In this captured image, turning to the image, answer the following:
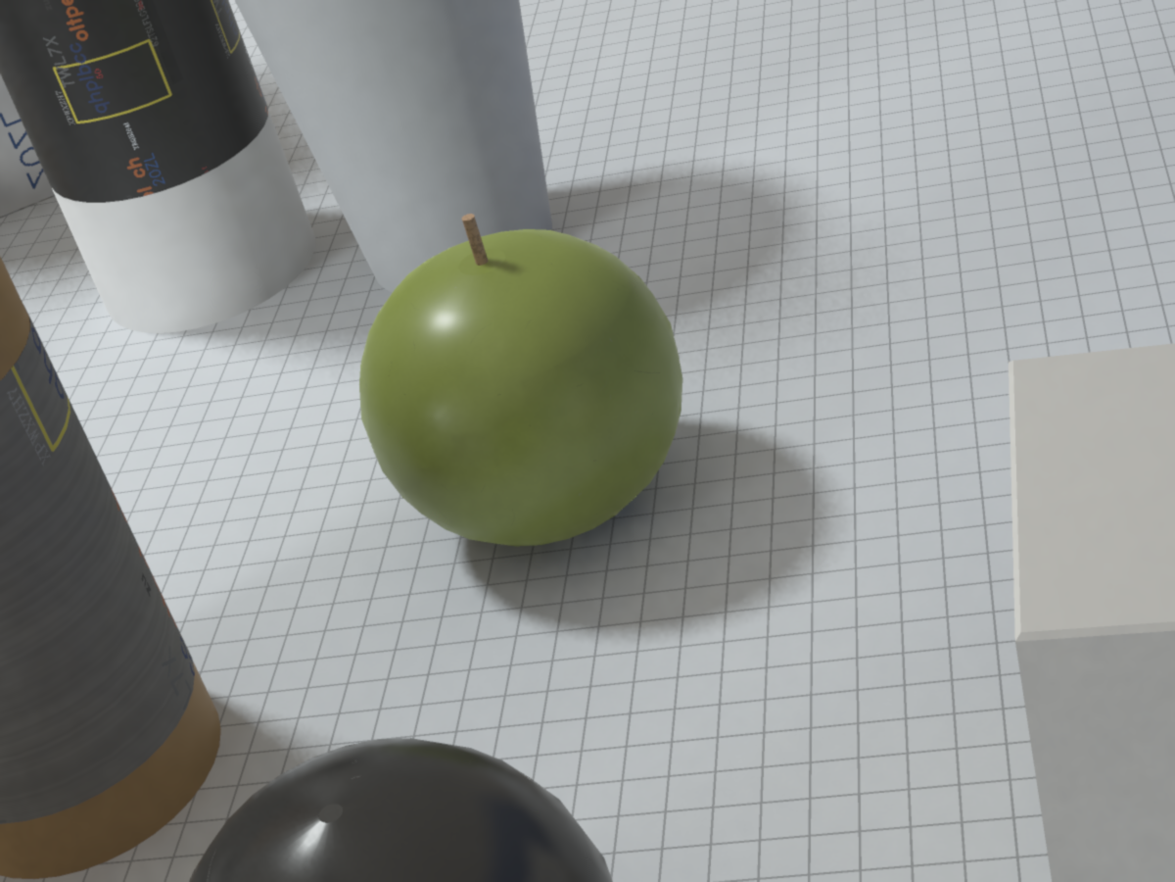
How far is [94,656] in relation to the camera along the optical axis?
1.130ft

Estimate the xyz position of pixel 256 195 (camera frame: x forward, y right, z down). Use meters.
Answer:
(0.510, -0.086, -0.063)

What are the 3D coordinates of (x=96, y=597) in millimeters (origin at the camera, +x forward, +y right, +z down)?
(343, -85, 27)

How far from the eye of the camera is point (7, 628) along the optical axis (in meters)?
0.332

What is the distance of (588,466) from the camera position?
376 mm

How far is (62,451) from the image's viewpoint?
334 mm

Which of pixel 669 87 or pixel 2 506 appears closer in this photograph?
pixel 2 506

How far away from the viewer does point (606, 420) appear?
37.4 cm

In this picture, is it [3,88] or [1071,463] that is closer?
[1071,463]

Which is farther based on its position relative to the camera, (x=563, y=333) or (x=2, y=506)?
(x=563, y=333)

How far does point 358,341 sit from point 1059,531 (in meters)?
0.259

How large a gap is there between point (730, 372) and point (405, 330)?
0.300 ft

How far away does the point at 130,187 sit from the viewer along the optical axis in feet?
1.618

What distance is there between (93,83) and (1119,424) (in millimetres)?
289

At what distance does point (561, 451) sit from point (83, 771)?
10.4cm

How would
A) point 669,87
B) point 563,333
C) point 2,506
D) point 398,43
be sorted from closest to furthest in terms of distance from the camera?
point 2,506, point 563,333, point 398,43, point 669,87

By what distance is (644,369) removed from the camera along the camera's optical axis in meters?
0.380

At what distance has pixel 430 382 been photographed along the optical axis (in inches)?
14.68

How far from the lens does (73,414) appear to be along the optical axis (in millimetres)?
344

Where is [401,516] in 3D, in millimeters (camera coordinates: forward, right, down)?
(427, -40, 16)

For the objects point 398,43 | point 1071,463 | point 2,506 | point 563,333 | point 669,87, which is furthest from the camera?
point 669,87

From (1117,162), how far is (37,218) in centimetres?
31.8

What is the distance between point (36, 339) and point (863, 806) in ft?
0.523
